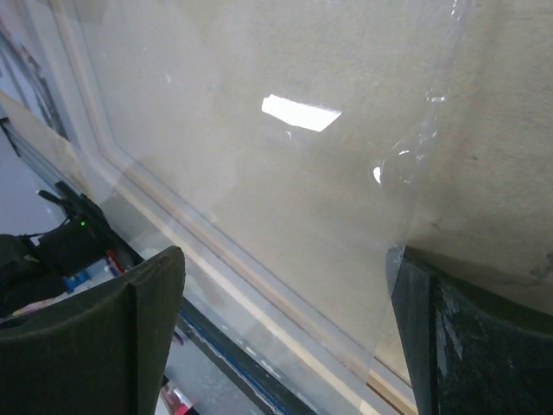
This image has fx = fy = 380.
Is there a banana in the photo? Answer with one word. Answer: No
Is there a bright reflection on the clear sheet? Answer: Yes, a bright white reflection shows on the clear sheet.
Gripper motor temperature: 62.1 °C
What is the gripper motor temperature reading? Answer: 62.1 °C
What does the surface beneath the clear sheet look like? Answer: It is a flat, beige or light tan surface with a slightly speckled look.
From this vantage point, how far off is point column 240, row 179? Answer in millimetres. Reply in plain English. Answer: The z-distance from the camera to point column 240, row 179 is 202 mm.
